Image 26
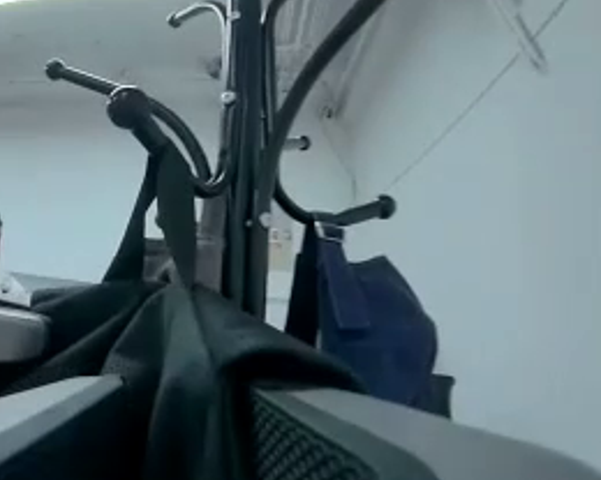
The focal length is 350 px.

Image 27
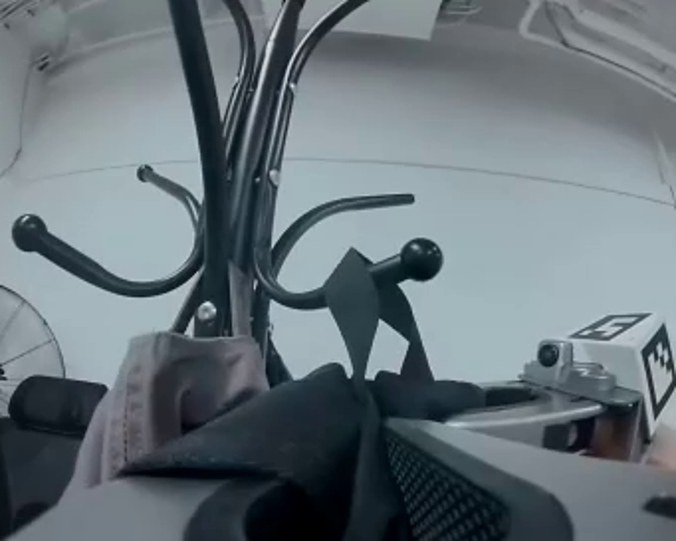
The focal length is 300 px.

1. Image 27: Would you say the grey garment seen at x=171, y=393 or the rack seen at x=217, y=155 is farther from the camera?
The rack.
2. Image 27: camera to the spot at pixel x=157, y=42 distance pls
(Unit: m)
1.47 metres.
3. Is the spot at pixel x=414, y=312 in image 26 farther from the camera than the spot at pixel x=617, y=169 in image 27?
No.
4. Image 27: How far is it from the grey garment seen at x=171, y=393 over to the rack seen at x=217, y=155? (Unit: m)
0.13 metres.
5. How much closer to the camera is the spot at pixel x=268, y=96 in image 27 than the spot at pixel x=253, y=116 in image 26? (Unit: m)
0.05 metres.
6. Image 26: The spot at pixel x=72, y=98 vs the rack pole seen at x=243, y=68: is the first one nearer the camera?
No.
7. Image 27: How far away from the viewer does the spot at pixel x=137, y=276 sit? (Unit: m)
1.21 metres.
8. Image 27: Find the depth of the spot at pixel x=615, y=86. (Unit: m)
1.41 metres.
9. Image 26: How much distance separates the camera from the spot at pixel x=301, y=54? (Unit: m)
2.31 metres.
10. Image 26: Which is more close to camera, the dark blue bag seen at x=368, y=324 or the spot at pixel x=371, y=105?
The dark blue bag seen at x=368, y=324.
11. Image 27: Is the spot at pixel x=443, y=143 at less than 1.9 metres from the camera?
Yes.
